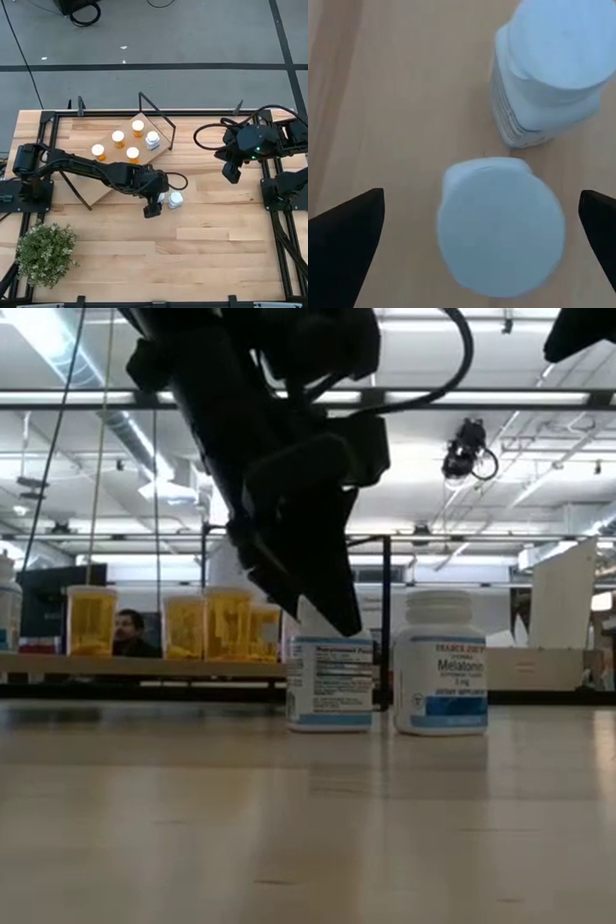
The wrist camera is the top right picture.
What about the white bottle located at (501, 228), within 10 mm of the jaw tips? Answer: no
